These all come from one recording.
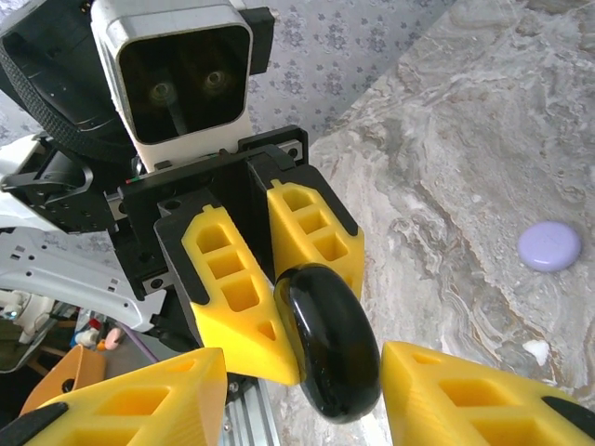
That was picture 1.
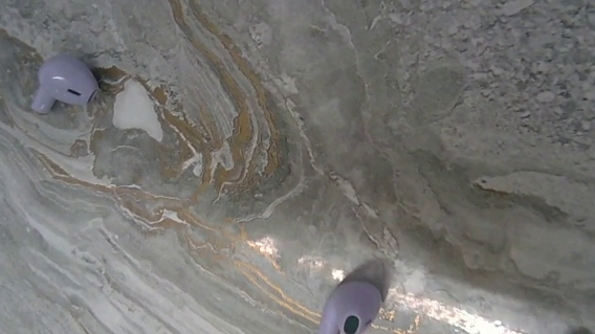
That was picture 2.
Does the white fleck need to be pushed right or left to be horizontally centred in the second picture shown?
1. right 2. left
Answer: 1. right
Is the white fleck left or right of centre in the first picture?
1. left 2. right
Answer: 2. right
